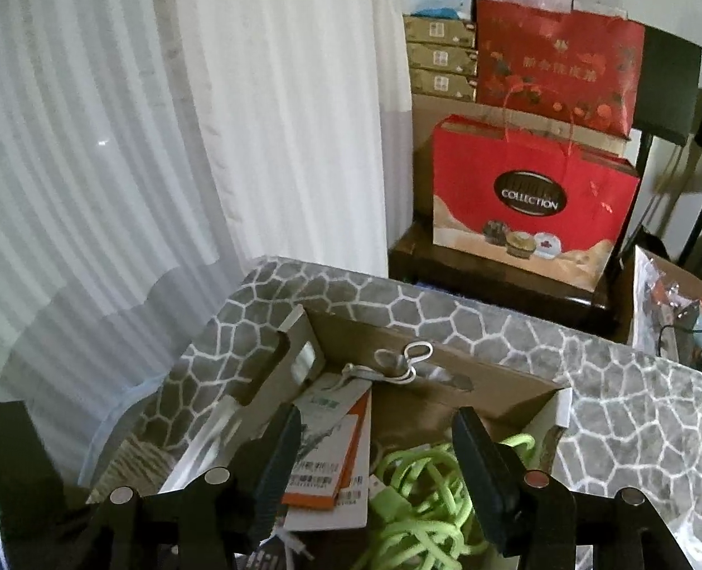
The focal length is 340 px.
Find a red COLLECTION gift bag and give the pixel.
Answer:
[530, 208]

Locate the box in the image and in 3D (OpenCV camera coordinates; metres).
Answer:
(441, 353), at (0.053, 0.040, 0.193)

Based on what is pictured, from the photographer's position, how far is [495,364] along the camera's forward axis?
0.179 meters

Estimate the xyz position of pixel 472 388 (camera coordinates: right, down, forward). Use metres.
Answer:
(0.076, 0.064, 0.198)

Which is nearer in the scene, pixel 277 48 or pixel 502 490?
pixel 502 490

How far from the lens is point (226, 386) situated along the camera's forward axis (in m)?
0.265

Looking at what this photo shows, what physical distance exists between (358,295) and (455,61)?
47.4 centimetres

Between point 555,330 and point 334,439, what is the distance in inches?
8.14

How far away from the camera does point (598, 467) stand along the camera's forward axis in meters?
0.167

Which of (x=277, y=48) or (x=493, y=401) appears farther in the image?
(x=277, y=48)

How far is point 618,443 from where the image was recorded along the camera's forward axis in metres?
0.175

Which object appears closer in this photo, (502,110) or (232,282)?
(232,282)

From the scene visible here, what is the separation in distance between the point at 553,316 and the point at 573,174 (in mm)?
266

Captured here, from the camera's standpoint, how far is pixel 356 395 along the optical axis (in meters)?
0.223

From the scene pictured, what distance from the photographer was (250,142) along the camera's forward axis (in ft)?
1.030

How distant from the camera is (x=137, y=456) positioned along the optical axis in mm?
222

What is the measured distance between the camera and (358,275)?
1.099ft

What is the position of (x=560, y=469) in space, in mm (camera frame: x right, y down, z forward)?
(140, 122, 174)

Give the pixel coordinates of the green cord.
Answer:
[419, 515]

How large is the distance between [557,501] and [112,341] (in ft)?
1.680
